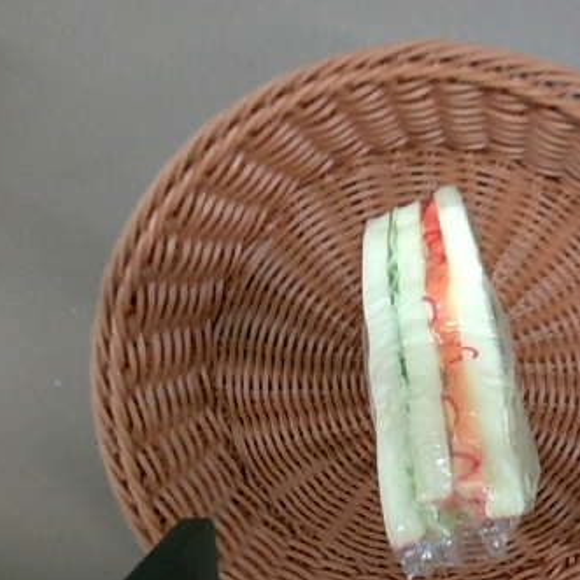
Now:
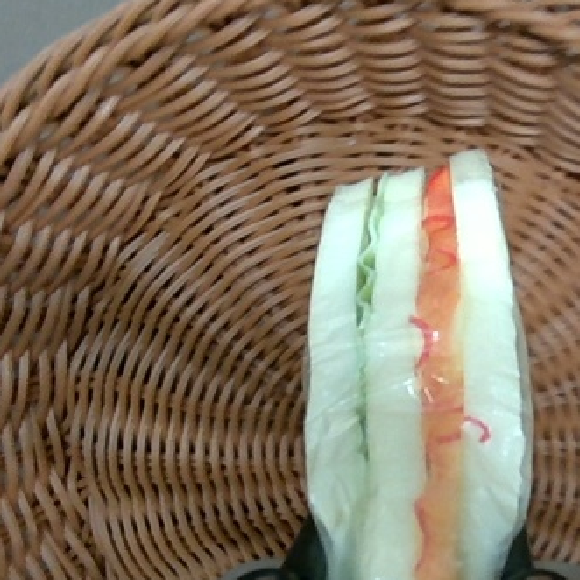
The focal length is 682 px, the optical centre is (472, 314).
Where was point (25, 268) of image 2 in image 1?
[187, 270]
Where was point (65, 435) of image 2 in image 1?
[213, 382]
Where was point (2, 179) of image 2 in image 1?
[176, 214]
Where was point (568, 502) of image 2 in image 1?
[561, 406]
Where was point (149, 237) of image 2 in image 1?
[260, 242]
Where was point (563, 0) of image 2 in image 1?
[530, 69]
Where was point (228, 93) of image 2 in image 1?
[311, 143]
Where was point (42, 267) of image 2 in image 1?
[197, 268]
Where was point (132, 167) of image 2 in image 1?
[250, 197]
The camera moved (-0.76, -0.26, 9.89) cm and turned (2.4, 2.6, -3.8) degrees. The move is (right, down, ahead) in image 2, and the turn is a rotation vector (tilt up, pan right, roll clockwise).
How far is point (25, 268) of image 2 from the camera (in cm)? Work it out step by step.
Match in image 1: (187, 270)
Lens distortion: small
Without the rotation = (187, 270) rotated by (-2.4, -2.6, 3.8) degrees = (153, 278)
Shift in x = 153 − 25 = 128 px
Pixels from centre = 153 − 472 = -319 px
Depth = (focal length × move right − pixels from centre × move ahead) / shift = (682 × (-0.76) − (-319) × 9.89) / 128 = (-518.32 − (-3154.91)) / 128 = 2636.59 / 128 = 20.6 cm
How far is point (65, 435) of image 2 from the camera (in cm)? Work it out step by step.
Match in image 1: (213, 382)
Lens distortion: small
Without the rotation = (213, 382) rotated by (-2.4, -2.6, 3.8) degrees = (171, 394)
Shift in x = 171 − 65 = 106 px
Pixels from centre = 171 − 472 = -301 px
Depth = (focal length × move right − pixels from centre × move ahead) / shift = (682 × (-0.76) − (-301) × 9.89) / 106 = (-518.32 − (-2976.89)) / 106 = 2458.57 / 106 = 23.2 cm
